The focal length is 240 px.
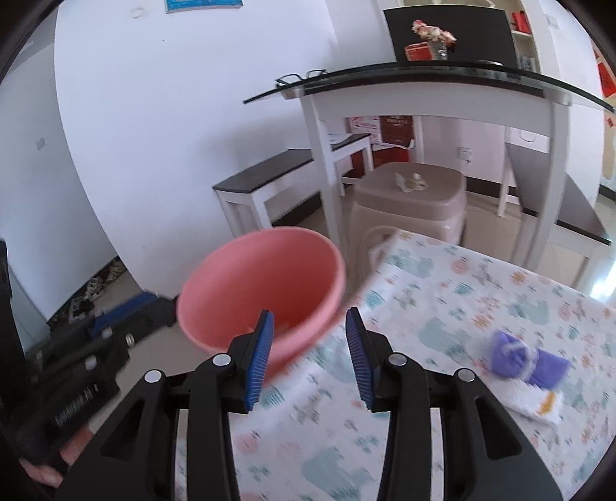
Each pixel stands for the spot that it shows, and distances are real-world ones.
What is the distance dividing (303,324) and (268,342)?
4.39 inches

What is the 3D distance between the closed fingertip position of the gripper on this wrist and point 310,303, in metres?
0.26

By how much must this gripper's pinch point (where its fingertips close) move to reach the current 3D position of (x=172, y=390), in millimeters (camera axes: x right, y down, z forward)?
(-49, 12, -66)

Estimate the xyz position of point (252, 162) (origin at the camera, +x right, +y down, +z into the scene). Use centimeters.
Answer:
(-28.5, -46.4, 110.9)

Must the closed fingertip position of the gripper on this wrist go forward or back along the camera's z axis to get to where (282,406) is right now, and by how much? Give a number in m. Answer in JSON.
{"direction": "forward", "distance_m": 0.055}

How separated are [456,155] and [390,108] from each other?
126.9cm

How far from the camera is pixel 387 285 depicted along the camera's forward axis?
275 millimetres

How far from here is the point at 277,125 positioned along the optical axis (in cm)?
115.1

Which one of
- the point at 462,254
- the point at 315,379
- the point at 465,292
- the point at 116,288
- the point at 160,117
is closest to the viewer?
the point at 315,379

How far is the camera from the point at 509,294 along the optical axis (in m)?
0.21

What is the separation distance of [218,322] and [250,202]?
591 millimetres

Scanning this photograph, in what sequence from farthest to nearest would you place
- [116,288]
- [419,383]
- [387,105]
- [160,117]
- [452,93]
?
[116,288] → [160,117] → [387,105] → [452,93] → [419,383]

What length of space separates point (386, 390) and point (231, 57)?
1.29 metres

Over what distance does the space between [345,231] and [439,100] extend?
0.50 m

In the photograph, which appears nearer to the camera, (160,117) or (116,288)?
(160,117)

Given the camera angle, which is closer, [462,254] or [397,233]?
[462,254]

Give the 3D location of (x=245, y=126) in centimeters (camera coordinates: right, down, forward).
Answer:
(-31.1, -62.5, 101.1)

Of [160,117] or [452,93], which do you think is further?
[160,117]

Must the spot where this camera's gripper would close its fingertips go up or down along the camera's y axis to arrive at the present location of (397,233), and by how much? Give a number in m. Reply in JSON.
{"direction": "up", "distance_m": 0.068}

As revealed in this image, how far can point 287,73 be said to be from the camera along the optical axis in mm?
1070

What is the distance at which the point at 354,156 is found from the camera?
1.69 m

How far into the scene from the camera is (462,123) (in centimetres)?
113.7

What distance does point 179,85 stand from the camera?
691mm

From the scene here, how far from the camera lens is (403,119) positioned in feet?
4.15

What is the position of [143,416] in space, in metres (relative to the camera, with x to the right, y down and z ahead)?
(-0.048, 0.047, 0.044)

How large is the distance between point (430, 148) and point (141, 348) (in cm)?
212.5

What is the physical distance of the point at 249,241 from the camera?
375mm
